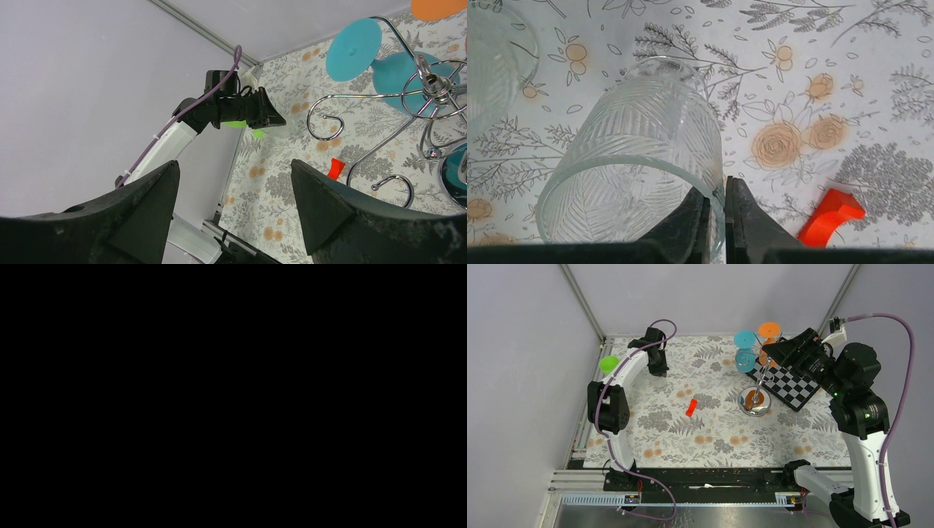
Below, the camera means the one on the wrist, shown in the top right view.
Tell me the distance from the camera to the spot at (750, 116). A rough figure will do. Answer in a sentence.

The distance between the lens and the spot at (750, 116) is 25cm.

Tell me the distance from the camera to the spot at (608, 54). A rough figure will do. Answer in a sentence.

The distance between the lens and the spot at (608, 54) is 23cm.

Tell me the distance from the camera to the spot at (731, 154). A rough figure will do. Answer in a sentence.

The distance between the lens and the spot at (731, 154) is 26cm.

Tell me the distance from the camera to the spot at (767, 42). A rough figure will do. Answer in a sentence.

The distance between the lens and the spot at (767, 42) is 23cm.

